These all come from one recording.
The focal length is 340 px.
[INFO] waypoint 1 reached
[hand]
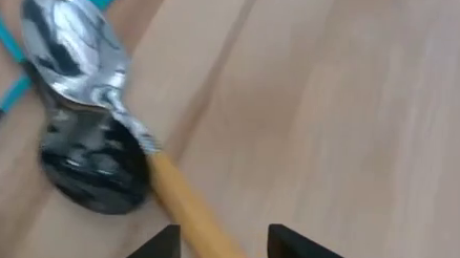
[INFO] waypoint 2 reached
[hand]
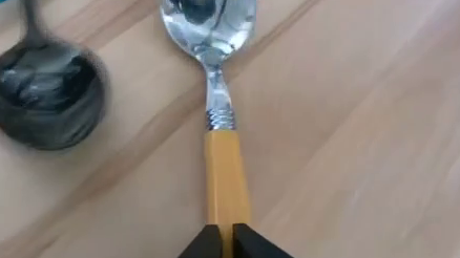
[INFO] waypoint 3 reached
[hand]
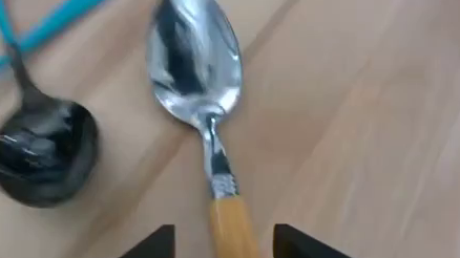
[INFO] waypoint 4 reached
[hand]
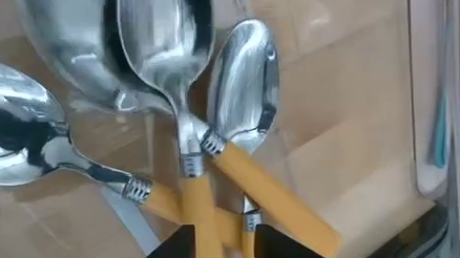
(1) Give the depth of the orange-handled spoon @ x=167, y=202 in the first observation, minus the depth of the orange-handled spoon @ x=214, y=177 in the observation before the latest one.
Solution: 23 millimetres
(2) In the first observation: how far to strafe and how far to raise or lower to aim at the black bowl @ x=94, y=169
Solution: 49 millimetres left, 11 millimetres up
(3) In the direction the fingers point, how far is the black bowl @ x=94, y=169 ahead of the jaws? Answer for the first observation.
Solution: Around 34 millimetres
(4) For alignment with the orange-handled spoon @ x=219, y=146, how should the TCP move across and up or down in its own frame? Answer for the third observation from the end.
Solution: 1 millimetre left, 28 millimetres up
